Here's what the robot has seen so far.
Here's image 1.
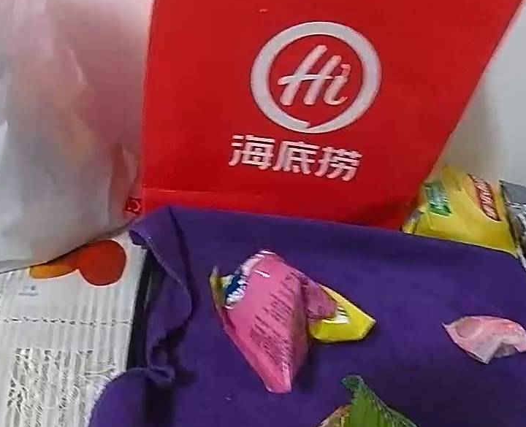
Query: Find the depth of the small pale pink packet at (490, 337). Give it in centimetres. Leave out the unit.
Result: 30.9
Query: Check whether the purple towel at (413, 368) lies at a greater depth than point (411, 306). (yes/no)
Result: No
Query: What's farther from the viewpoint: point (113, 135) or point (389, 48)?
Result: point (113, 135)
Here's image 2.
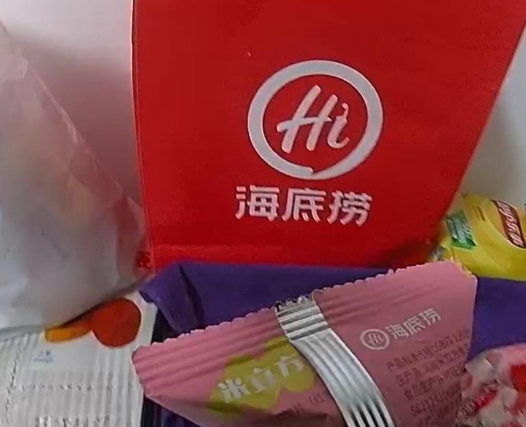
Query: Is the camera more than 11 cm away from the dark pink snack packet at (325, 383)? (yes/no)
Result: No
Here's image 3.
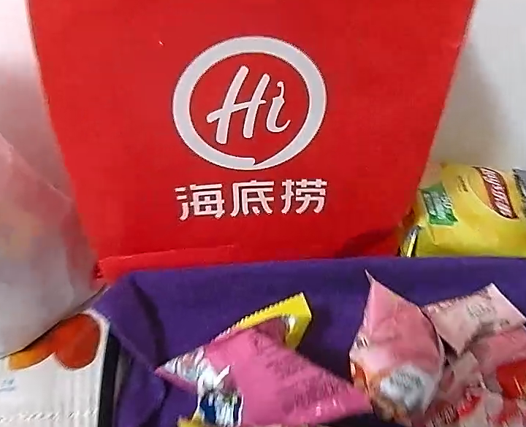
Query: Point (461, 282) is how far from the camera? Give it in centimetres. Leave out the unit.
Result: 32.2
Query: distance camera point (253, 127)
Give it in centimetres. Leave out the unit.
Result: 25.6
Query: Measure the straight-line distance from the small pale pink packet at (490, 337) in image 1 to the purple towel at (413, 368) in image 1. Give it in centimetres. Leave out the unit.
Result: 7.0
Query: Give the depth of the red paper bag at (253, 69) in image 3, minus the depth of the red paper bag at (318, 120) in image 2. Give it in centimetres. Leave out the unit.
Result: -4.7
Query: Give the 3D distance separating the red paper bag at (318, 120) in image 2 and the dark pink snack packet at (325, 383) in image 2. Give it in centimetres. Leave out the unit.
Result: 22.3
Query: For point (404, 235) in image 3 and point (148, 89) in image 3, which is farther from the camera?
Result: point (404, 235) in image 3
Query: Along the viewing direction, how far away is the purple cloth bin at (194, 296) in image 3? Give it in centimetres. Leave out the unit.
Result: 31.5
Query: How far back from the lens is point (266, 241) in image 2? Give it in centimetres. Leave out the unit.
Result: 33.8
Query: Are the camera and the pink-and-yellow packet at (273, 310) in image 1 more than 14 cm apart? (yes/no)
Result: Yes
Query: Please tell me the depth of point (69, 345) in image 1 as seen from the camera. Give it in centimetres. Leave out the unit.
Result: 28.3
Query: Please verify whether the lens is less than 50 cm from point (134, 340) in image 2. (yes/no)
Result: Yes
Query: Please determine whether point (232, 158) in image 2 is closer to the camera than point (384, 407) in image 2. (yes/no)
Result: No
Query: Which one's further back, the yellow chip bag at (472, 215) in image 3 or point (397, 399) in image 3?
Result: yellow chip bag at (472, 215) in image 3
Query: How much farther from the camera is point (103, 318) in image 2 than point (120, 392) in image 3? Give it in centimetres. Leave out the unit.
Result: 8.4
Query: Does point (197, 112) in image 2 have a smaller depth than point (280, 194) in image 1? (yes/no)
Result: Yes
